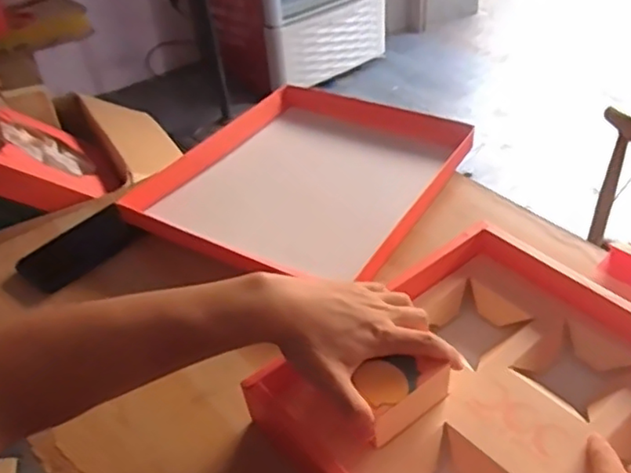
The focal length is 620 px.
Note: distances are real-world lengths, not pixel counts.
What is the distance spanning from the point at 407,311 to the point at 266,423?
0.514ft

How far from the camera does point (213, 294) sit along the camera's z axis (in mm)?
493

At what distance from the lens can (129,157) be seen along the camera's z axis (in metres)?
1.836

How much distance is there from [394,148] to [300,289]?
0.554 meters

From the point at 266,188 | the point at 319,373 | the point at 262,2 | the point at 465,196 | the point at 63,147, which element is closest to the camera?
the point at 319,373

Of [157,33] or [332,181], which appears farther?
[157,33]

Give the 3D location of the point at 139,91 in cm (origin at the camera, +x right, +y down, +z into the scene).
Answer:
(-75.6, -62.4, 283.0)

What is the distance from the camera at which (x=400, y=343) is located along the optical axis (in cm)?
51.4

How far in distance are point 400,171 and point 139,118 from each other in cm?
111.7

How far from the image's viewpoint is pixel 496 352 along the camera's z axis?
58.0 cm

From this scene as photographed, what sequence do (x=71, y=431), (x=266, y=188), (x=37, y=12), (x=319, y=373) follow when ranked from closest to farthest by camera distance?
(x=319, y=373) < (x=71, y=431) < (x=266, y=188) < (x=37, y=12)

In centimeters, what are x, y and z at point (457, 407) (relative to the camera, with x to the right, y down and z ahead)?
(12.6, 15.3, 53.9)

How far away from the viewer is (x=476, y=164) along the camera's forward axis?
224.2 centimetres

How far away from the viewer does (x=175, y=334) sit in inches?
19.03

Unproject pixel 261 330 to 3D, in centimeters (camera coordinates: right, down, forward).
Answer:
(-4.2, 7.5, 49.5)

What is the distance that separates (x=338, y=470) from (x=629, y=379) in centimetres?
27.9

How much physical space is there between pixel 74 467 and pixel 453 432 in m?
0.336

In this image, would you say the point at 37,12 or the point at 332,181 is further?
the point at 37,12

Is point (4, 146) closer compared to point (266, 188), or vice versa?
point (266, 188)

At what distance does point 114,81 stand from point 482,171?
1603 millimetres

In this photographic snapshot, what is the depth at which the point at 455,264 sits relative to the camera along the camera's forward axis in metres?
0.664

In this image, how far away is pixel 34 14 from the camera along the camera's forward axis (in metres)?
2.063

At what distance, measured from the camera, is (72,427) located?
59.3 cm
